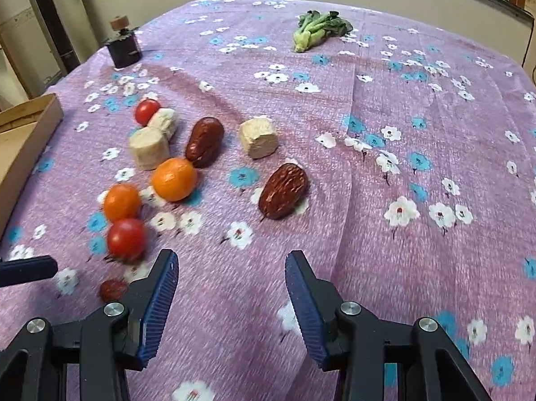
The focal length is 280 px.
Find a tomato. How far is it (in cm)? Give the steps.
Location: (147, 108)
Endpoints: (136, 122), (154, 99)
Apparent span = √((154 - 136)² + (122 - 99)²) = 29 px
Real span ≈ 3.1 cm
Distance from the camera = focal length · real span / apparent span = 280 · 3.1 / 29 = 29.9 cm
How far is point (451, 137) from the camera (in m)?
0.215
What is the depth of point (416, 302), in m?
0.133
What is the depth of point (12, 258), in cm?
20.6
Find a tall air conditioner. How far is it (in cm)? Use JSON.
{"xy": [65, 21], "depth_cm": 140.2}
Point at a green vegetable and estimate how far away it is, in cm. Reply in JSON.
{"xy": [316, 27], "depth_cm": 36.3}
